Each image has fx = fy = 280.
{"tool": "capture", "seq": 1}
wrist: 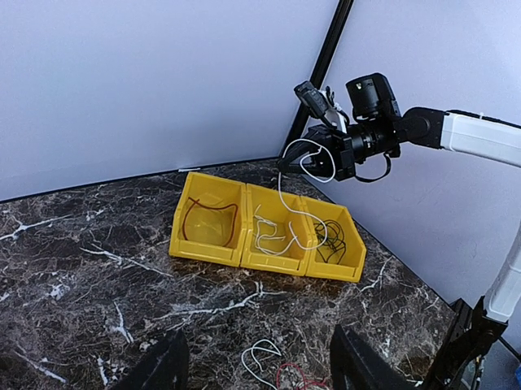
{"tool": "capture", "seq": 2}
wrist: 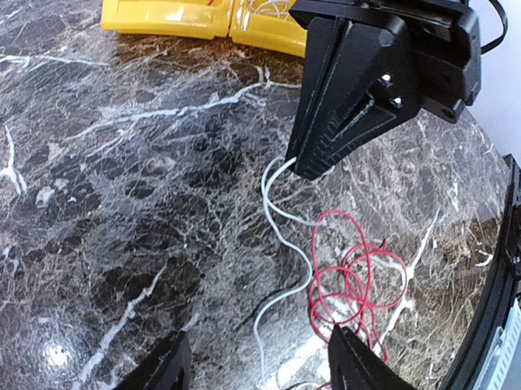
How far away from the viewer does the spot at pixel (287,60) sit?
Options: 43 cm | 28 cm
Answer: 28 cm
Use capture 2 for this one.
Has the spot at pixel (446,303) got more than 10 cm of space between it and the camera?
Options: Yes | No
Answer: Yes
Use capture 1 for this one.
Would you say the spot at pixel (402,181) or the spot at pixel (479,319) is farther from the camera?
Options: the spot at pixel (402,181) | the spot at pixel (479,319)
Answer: the spot at pixel (402,181)
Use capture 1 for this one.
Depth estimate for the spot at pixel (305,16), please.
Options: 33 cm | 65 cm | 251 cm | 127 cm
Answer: 65 cm
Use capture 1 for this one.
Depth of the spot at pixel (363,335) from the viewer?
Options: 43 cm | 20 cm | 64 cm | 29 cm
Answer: 43 cm
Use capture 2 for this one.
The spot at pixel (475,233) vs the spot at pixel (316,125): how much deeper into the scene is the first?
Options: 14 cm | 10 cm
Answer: 14 cm
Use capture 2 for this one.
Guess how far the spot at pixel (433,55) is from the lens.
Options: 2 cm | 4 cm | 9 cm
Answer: 9 cm
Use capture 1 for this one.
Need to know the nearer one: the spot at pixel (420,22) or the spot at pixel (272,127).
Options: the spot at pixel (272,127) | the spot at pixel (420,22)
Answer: the spot at pixel (420,22)
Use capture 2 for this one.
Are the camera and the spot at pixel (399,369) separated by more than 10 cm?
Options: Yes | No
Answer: Yes
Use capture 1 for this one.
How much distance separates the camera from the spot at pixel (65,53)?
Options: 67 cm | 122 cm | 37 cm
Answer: 37 cm
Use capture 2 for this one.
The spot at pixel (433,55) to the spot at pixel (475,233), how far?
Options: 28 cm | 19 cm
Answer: 28 cm
